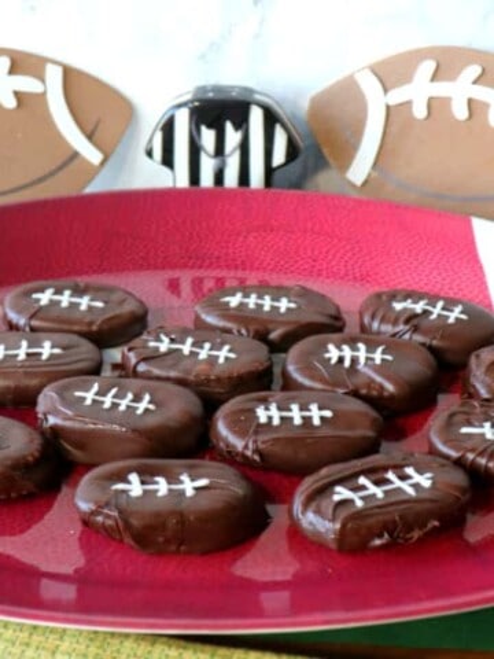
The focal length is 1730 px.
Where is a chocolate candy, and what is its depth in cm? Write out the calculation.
Position in the image: (170, 505)
Edges: (76, 497), (266, 514)
Apparent size = sqrt((266 - 76)^2 + (514 - 497)^2) = 191 px
Physical size: about 5.6 cm
Depth = focal length * physical size / apparent size = 1730 * 5.6 / 191 = 50.7 cm
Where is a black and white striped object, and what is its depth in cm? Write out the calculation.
Position in the image: (224, 137)
Edges: (148, 140), (299, 137)
Apparent size = sqrt((299 - 148)^2 + (140 - 137)^2) = 151 px
Physical size: about 5.8 cm
Depth = focal length * physical size / apparent size = 1730 * 5.8 / 151 = 66.5 cm
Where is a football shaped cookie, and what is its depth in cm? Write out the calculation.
Position in the image: (380, 500)
Edges: (291, 514), (469, 488)
Apparent size = sqrt((469 - 291)^2 + (514 - 488)^2) = 180 px
Physical size: about 5.3 cm
Depth = focal length * physical size / apparent size = 1730 * 5.3 / 180 = 50.9 cm
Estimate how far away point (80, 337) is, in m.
0.588
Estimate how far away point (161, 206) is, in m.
0.666
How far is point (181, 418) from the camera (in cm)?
54.0
